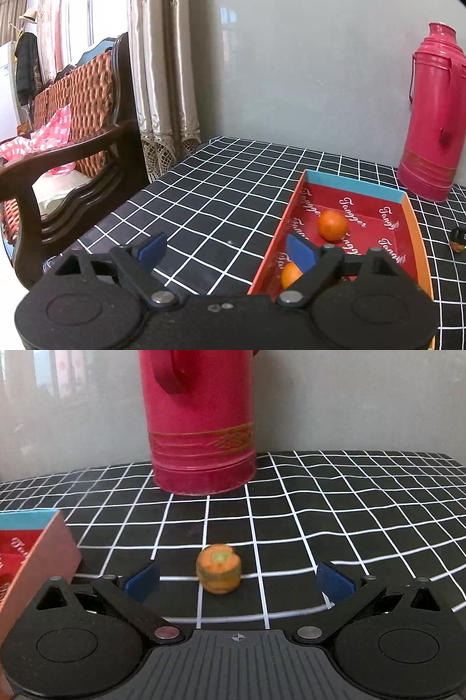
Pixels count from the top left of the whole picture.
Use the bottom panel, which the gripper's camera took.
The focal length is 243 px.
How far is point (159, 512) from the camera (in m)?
0.262
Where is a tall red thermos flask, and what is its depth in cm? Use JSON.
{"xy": [203, 386], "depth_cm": 22.6}
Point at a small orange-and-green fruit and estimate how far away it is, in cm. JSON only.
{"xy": [219, 574], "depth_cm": 16.3}
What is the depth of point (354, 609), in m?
0.065
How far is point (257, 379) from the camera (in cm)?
35.4
